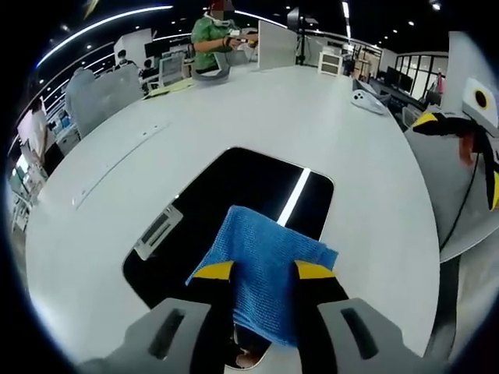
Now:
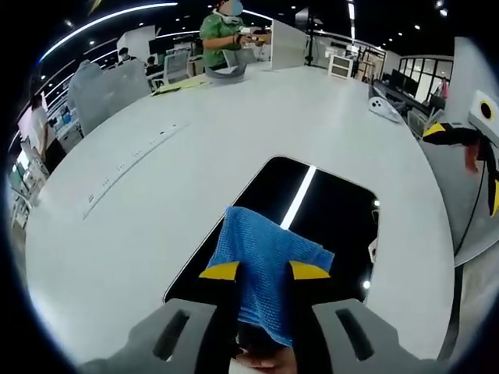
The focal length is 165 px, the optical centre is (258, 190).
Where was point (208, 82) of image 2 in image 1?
[195, 85]
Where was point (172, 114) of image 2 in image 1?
[158, 116]
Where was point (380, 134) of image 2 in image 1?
[357, 124]
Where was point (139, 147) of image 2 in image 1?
[126, 147]
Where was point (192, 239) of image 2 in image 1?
[154, 218]
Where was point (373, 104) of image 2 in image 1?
[355, 97]
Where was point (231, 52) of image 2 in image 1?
[222, 54]
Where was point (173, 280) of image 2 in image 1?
[134, 250]
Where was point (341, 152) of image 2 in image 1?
[305, 141]
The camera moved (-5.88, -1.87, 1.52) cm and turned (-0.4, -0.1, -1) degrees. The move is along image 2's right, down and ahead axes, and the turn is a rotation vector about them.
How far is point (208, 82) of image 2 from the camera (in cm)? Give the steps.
Match in image 1: (195, 85)
Lens distortion: too large to triangulate
Depth ≈ 60.4 cm
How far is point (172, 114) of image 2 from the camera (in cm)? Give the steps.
Match in image 1: (158, 116)
Lens distortion: too large to triangulate
Depth ≈ 36.5 cm
